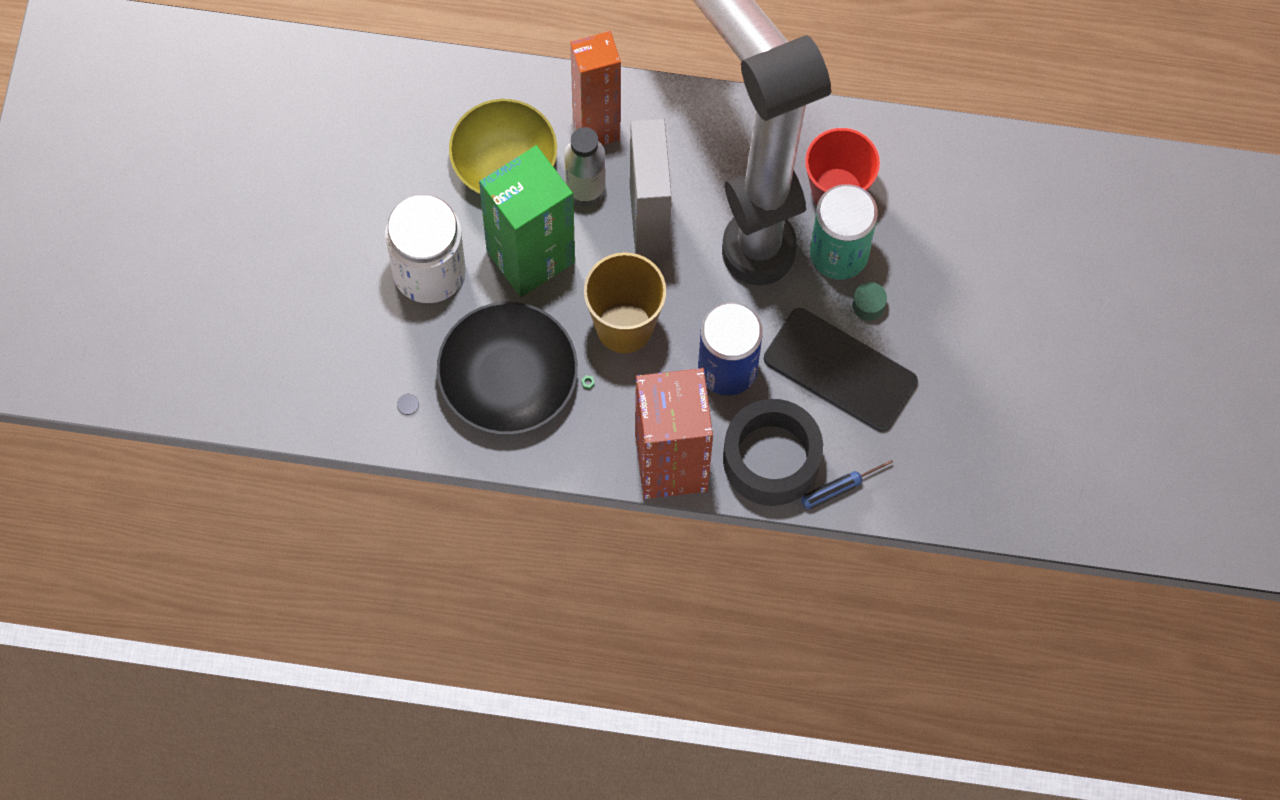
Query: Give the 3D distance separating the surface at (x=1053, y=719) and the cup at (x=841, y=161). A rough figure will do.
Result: 1.1 m
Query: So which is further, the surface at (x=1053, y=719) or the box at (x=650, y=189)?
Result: the surface at (x=1053, y=719)
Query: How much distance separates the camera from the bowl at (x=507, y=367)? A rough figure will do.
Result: 3.2 m
